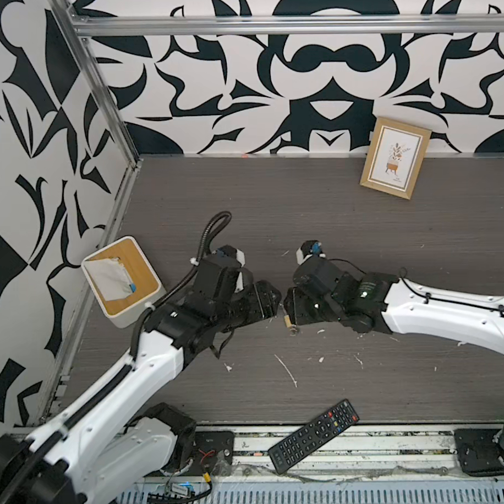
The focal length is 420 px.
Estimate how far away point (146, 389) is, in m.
0.514
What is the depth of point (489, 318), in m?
0.493
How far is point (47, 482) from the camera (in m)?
0.389
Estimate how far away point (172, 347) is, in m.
0.542
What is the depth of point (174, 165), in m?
1.250
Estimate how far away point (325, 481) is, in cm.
72.6
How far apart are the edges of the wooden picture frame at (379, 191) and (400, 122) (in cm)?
19.5
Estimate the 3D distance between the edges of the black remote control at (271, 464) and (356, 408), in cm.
18.2
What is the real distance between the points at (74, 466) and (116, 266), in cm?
58.1
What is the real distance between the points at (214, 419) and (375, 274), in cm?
44.9
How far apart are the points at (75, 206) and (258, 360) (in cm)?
57.3
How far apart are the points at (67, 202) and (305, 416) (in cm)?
70.6
